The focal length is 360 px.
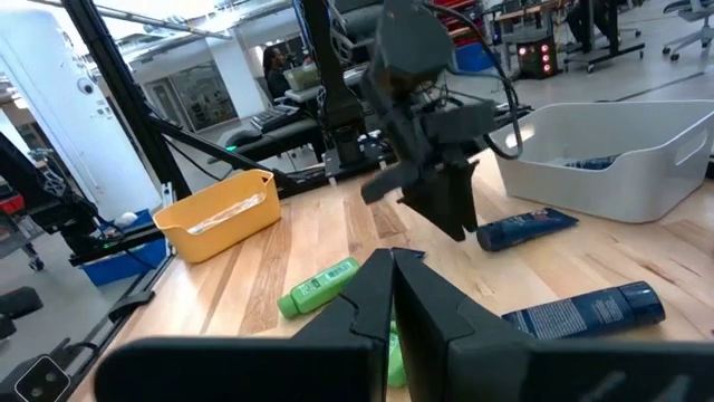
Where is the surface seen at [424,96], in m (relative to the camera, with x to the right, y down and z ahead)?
(0.068, -0.106, 0.362)

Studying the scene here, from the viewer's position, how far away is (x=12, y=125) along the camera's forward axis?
3.333 metres

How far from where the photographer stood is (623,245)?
338 millimetres

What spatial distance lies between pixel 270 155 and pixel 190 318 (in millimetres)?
757

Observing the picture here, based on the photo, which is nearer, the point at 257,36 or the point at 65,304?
the point at 65,304

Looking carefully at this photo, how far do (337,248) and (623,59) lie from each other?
4.675 m

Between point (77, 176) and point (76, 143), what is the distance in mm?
307

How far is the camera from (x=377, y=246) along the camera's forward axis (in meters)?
0.478

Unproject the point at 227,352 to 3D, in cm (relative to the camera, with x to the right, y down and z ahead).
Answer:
(-1.2, 1.4, 3.4)

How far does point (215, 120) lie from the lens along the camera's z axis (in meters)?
4.590

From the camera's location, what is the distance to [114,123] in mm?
3228

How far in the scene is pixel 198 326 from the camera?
435mm

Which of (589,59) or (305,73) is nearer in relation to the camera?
(305,73)

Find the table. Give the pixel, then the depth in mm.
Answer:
[430,277], 83 mm

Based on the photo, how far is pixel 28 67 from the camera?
296.6 cm

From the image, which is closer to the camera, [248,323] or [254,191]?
[248,323]

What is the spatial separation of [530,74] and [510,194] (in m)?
4.212

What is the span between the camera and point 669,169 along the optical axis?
1.066 ft
